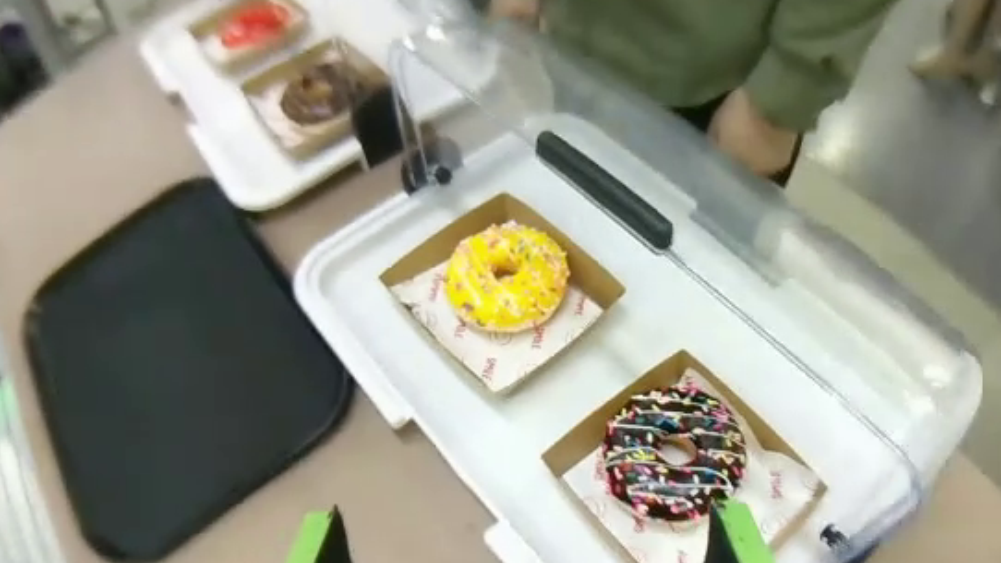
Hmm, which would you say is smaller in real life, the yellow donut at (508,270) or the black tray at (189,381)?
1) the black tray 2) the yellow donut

2

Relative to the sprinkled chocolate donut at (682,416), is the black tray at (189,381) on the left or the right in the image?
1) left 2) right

1

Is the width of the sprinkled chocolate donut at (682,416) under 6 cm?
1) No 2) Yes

1

